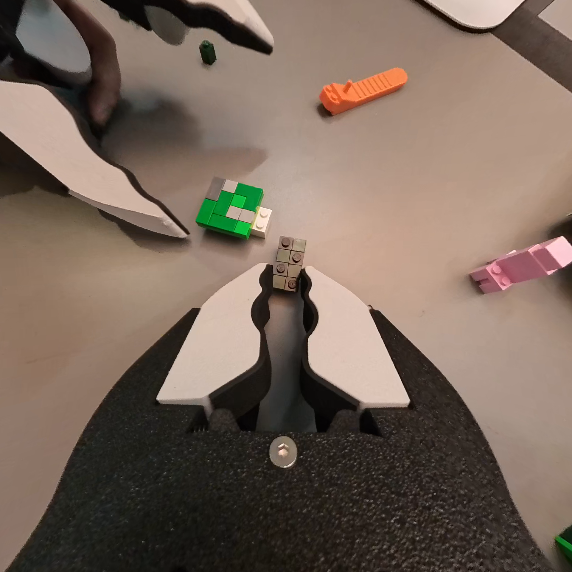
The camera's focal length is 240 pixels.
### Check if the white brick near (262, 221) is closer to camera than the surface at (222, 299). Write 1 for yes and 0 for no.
0

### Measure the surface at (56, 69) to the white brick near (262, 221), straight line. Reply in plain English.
Straight-line distance, the surface at (56, 69) to the white brick near (262, 221): 4.9 inches.

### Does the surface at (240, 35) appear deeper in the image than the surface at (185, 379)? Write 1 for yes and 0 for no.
1

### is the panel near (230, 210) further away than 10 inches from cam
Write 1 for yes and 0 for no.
0

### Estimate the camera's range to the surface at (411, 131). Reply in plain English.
The distance from the camera to the surface at (411, 131) is 7.1 inches.

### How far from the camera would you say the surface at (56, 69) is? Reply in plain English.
In this image, the depth of the surface at (56, 69) is roughly 4.7 inches.

